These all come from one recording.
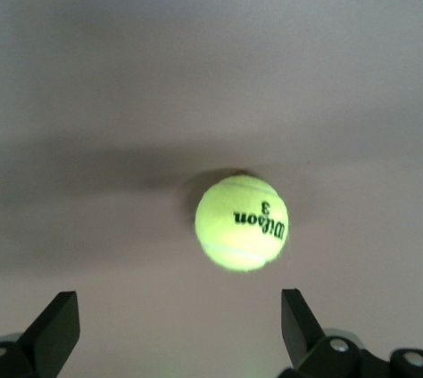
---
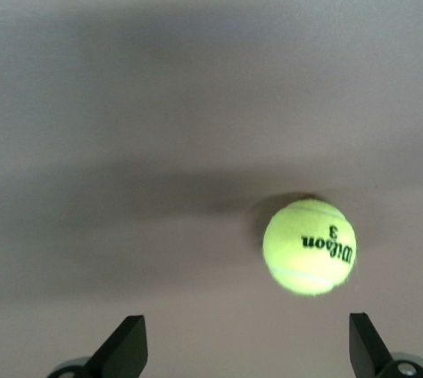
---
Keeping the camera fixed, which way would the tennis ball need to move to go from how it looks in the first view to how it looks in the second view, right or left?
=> right
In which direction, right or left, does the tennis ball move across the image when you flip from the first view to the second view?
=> right
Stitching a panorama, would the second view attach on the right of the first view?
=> no
